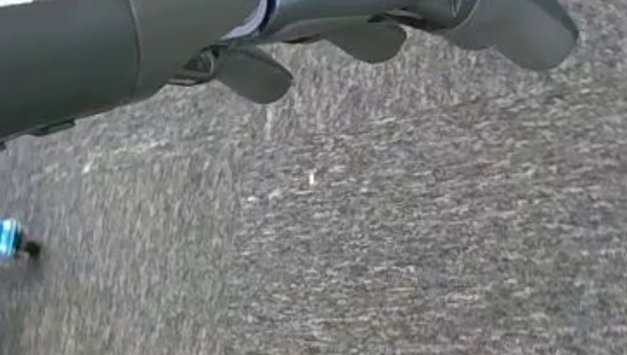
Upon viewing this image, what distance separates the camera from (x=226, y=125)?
0.768 metres

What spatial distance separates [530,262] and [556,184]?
0.062m

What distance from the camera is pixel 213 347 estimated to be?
0.701m

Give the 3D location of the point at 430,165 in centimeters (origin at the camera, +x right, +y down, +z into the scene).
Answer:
(9.8, -1.0, 61.6)

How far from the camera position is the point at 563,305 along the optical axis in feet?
1.703

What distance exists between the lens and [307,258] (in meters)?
0.666

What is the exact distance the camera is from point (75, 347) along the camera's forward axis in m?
0.816

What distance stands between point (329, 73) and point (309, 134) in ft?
0.197

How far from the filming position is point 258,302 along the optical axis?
0.684 meters

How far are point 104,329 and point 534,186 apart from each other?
1.573 feet

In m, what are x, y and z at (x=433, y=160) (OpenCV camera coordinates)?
(0.101, -0.014, 0.615)

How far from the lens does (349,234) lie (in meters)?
0.646

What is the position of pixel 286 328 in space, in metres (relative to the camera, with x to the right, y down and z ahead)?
(-0.022, 0.133, 0.658)

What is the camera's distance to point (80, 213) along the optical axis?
2.856 feet

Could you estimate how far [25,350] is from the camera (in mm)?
865

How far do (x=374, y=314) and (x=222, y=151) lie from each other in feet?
0.819
